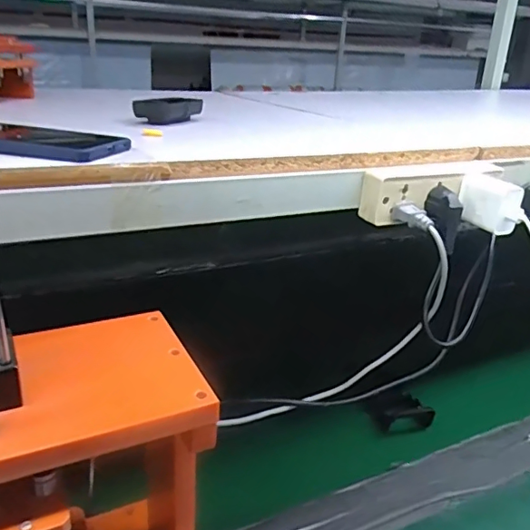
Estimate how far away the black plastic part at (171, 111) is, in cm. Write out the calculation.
Edge pixels: (132, 110), (202, 107)
Physical span ≈ 8.8 cm
Span in pixels = √((202 - 132)² + (110 - 107)²) = 70 px
Focal length ≈ 530 px
Depth = focal length × physical span / span in pixels = 530 × 8.8 / 70 = 66.6 cm
